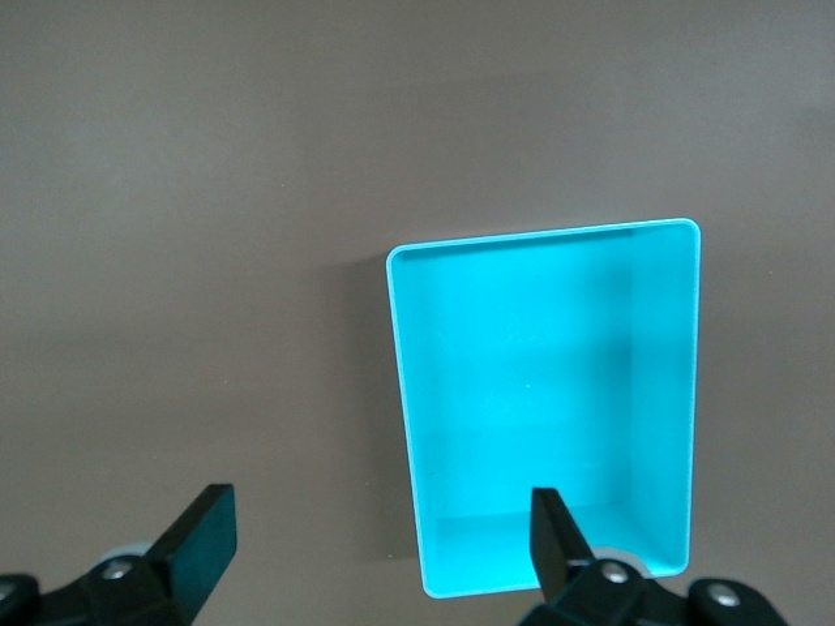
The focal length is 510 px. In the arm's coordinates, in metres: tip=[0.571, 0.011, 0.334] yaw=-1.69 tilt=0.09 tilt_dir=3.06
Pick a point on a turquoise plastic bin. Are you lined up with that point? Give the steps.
Turquoise plastic bin: pixel (546, 344)
Spot straight below the gripper: (402, 330)
Gap right in the picture ≈ 0.140 m
Gap up in the picture ≈ -0.041 m
Picture right, in the arm's axes = (cos(yaw), sin(yaw)) = (cos(-1.69), sin(-1.69)) = (-0.119, -0.993)
Picture up, in the arm's axes = (-sin(yaw), cos(yaw)) = (0.993, -0.119)
Move = gap right * picture right + gap up * picture up = 0.140 * (-0.119, -0.993) + (-0.041) * (0.993, -0.119) = (-0.057, -0.134) m
Target = tip + move = (0.571, 0.011) + (-0.057, -0.134) = (0.514, -0.123) m
Length of the move = sqrt((-0.057)^2 + (-0.134)^2) = 0.146 m
Lined up (within 0.02 m)? 0.146 >= 0.02, so no
